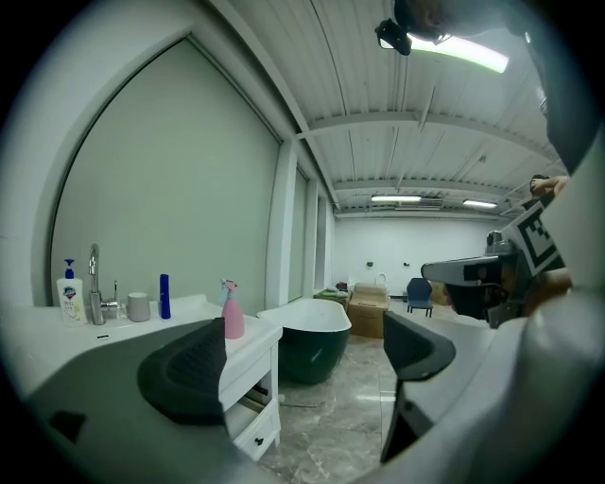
Checking: how far is the point at (346, 114) from my camera right now? Answer in a sentence.
The z-distance from the camera to the point at (346, 114) is 4.7ft.

camera to the point at (256, 215) distance pls
Answer in a sentence.
The z-distance from the camera to the point at (256, 215) is 4.3ft.

Between the point at (256, 215) and the point at (309, 165), how far is it? Answer in a sentence.
The distance from the point at (309, 165) to the point at (256, 215) is 4.7ft.

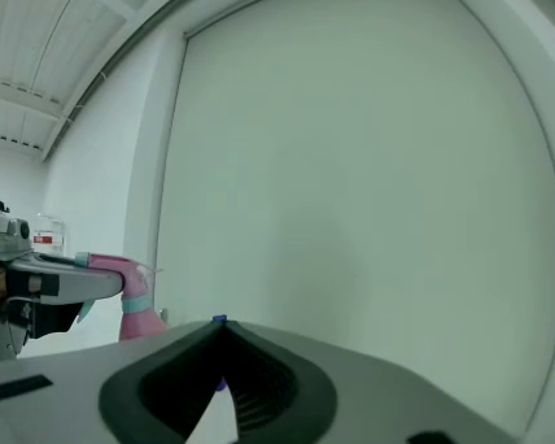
Checking: how far is the point at (200, 310) from my camera right now? Answer in a sentence.
The z-distance from the camera to the point at (200, 310) is 2.1ft.

camera to the point at (209, 257) distance pls
Answer in a sentence.
The z-distance from the camera to the point at (209, 257) is 2.2ft.

Between the point at (361, 156) and the point at (136, 225), how far is it? Answer in a sentence.
The distance from the point at (136, 225) to the point at (361, 156) is 2.8ft.

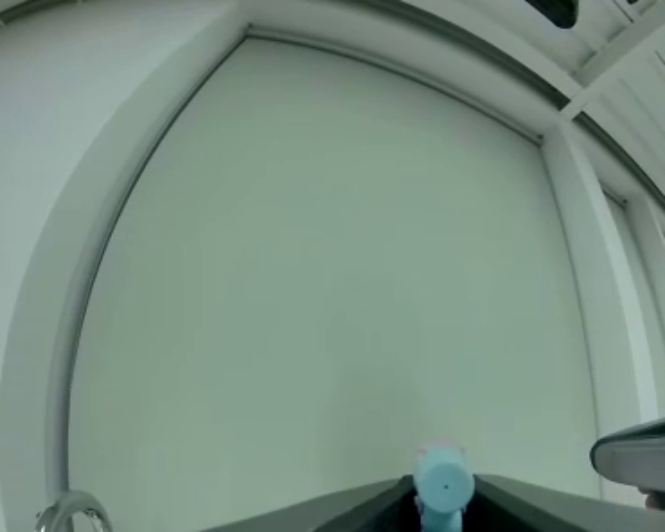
Checking: how far is the point at (198, 457) from my camera right now? Answer in a sentence.
The z-distance from the camera to the point at (198, 457) is 1.4ft.

camera to the point at (502, 468) distance pls
Answer in a sentence.
The z-distance from the camera to the point at (502, 468) is 1.5ft.

Between the point at (333, 128) and the point at (198, 457), how far is it? Answer in a sentence.
The distance from the point at (198, 457) to the point at (333, 128) is 3.0ft.

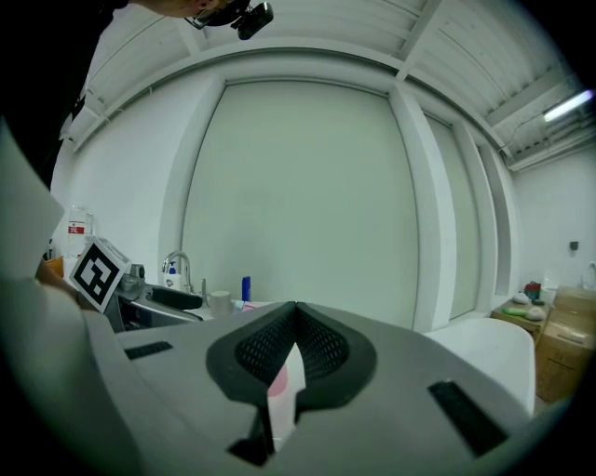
Checking: how far is the point at (292, 264) from my camera right now? Answer in a sentence.
The z-distance from the camera to the point at (292, 264) is 2.4ft.

camera to the point at (183, 222) distance pls
Answer in a sentence.
The z-distance from the camera to the point at (183, 222) is 2.4ft.

Between the point at (183, 222) and the point at (304, 121), how far is it? Answer in a sentence.
The distance from the point at (304, 121) to the point at (183, 222) is 3.4ft.

